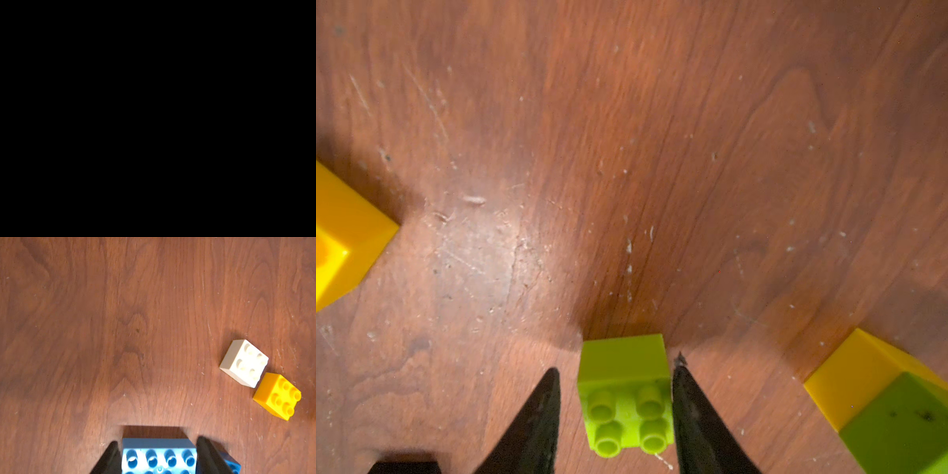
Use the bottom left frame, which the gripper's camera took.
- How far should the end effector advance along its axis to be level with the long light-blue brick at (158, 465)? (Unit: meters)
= 0.026
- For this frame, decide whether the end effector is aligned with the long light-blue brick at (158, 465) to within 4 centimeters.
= Nope.
